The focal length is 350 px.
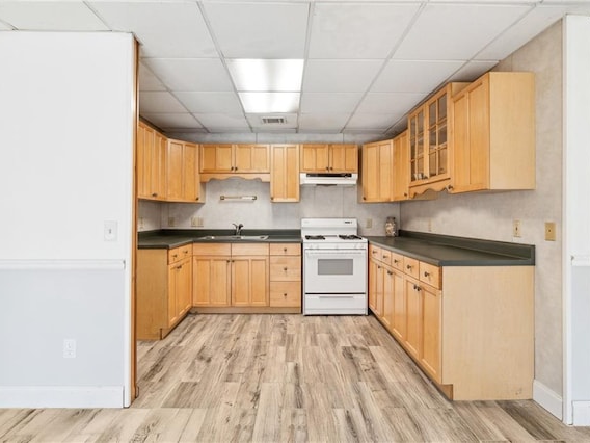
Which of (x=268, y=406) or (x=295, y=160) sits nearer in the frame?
(x=268, y=406)

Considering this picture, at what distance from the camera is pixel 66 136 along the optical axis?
2.33 m

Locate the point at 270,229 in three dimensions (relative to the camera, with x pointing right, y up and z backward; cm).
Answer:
(-36, -12, -512)

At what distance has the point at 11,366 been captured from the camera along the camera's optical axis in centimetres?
233

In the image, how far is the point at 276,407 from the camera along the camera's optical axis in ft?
7.59

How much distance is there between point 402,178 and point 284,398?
2917 mm

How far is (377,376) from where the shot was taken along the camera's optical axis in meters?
2.74

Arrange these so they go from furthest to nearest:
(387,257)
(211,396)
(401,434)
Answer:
(387,257) → (211,396) → (401,434)

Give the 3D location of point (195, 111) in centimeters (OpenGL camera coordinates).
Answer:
(-114, 126, -397)

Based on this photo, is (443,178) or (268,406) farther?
(443,178)

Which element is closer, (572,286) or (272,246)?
(572,286)

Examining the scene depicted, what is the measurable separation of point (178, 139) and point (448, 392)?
14.4ft

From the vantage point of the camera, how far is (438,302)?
2.43 meters

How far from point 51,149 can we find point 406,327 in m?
3.08

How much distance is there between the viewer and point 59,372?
234cm

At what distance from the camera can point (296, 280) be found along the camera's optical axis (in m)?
4.48

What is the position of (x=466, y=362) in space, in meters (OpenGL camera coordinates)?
(1.20, -0.98, -2.41)

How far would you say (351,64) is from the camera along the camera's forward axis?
276 centimetres

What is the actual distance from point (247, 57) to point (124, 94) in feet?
3.07

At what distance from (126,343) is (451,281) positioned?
2268mm

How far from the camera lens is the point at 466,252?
2.97 m

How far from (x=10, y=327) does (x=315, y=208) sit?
368 cm

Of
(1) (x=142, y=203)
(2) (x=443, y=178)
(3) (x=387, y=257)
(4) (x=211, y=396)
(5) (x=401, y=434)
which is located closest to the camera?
(5) (x=401, y=434)
